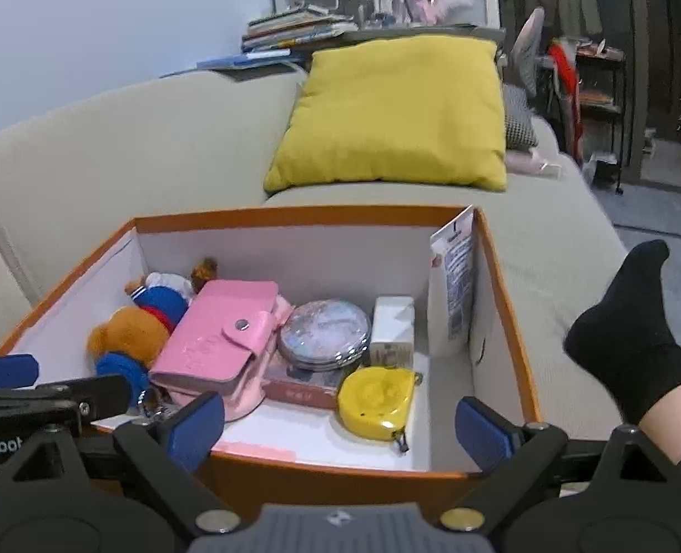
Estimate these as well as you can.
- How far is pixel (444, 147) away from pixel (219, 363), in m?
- approx. 0.531 m
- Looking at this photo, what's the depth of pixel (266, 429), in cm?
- approx. 26.1 cm
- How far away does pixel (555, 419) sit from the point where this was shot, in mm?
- approx. 264 mm
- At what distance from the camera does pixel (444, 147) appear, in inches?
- approx. 25.3 in
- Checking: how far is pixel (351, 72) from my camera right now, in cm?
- approx. 79.8 cm
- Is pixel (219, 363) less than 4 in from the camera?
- no
